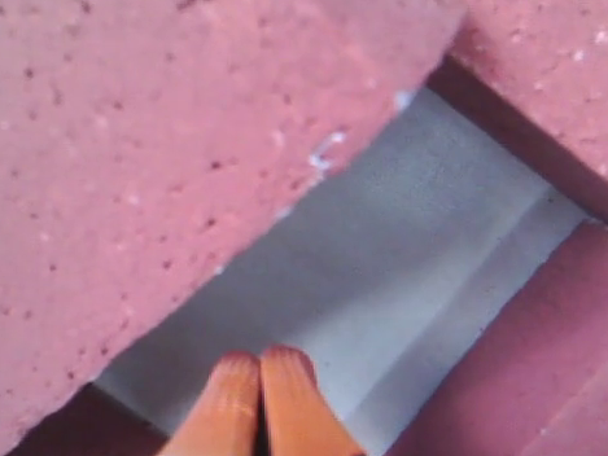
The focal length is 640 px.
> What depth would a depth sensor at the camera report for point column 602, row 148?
118 mm
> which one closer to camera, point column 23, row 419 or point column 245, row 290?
Point column 23, row 419
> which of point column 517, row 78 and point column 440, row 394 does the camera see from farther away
Point column 440, row 394
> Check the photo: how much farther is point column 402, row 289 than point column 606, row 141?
54 mm
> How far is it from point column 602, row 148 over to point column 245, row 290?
93 mm
